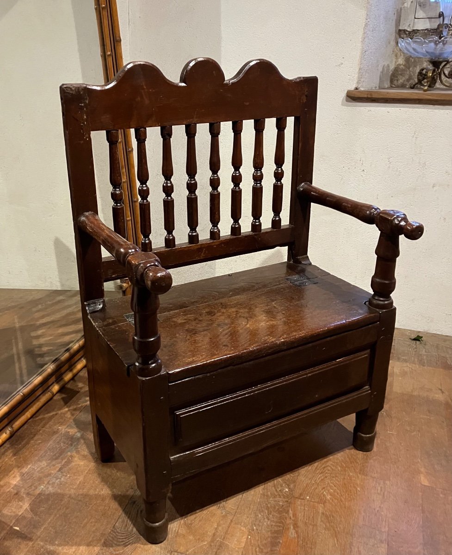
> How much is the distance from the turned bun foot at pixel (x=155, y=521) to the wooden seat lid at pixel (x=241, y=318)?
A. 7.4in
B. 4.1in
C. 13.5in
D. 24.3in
D. 24.3in
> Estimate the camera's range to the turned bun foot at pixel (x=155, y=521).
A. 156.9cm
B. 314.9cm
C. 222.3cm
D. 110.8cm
C. 222.3cm
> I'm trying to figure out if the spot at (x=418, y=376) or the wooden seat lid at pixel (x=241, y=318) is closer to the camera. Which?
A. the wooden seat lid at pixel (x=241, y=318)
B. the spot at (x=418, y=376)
A. the wooden seat lid at pixel (x=241, y=318)
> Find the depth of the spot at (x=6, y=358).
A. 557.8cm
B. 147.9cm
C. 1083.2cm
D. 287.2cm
D. 287.2cm
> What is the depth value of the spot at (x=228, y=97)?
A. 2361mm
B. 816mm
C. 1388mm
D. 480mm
A. 2361mm
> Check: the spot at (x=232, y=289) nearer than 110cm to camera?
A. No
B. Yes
A. No
